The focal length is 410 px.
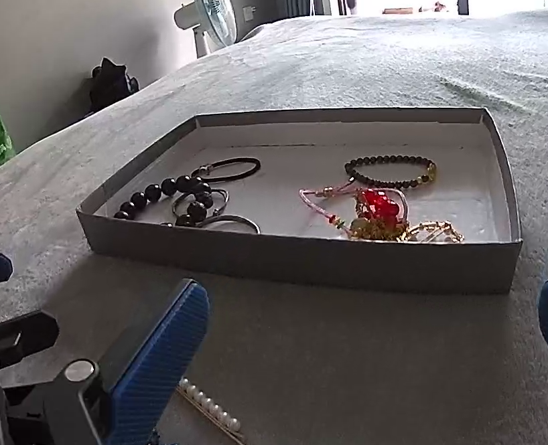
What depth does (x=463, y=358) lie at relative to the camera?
6.59 inches

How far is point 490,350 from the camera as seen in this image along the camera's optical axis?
0.17 m

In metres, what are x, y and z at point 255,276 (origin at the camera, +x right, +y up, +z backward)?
(-0.011, -0.032, -0.243)

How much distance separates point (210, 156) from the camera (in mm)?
412

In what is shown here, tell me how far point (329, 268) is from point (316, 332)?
0.117 feet

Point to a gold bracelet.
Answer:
[435, 231]

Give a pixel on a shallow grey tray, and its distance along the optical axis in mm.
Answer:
[308,254], 216 mm

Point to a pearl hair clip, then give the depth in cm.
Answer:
[214, 408], 17.2 cm

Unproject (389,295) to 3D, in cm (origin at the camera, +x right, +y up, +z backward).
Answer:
(6.0, -4.0, -21.3)

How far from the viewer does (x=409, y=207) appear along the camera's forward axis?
0.28 meters

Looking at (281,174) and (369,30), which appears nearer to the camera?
(281,174)

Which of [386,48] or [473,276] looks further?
[386,48]

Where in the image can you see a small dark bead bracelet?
(392, 167)

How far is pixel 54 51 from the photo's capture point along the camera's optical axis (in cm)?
139.5

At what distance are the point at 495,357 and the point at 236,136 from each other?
32.5cm

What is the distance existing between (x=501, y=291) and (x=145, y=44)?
76.28 inches

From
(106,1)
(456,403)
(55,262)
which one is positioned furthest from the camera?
(106,1)

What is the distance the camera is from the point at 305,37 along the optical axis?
87.9cm

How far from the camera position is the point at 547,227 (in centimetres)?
21.7

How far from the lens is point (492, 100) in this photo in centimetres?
40.4
